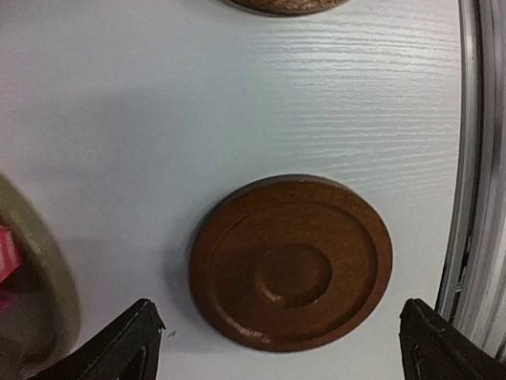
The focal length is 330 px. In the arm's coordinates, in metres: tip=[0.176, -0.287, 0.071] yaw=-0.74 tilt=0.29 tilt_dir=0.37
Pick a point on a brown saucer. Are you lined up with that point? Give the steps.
Brown saucer: at (290, 262)
Spot straight below the gripper: (265, 238)
Gap right in the image ~ 0.013 m
Gap up in the image ~ -0.016 m
Image right, in the arm's axes = (cos(yaw), sin(yaw)) = (cos(-0.74), sin(-0.74)) = (0.738, -0.674)
Image up, in the arm's axes = (-sin(yaw), cos(yaw)) = (0.674, 0.738)
Move = gap right * image right + gap up * image up = 0.013 * (0.738, -0.674) + (-0.016) * (0.674, 0.738) = (-0.001, -0.021) m
New position = tip + move = (0.176, -0.287) + (-0.001, -0.021) = (0.175, -0.308) m
Distance to move = sqrt((-0.001)**2 + (-0.021)**2) = 0.021 m
Lined up (within 0.02 m)? 0.021 >= 0.02, so no
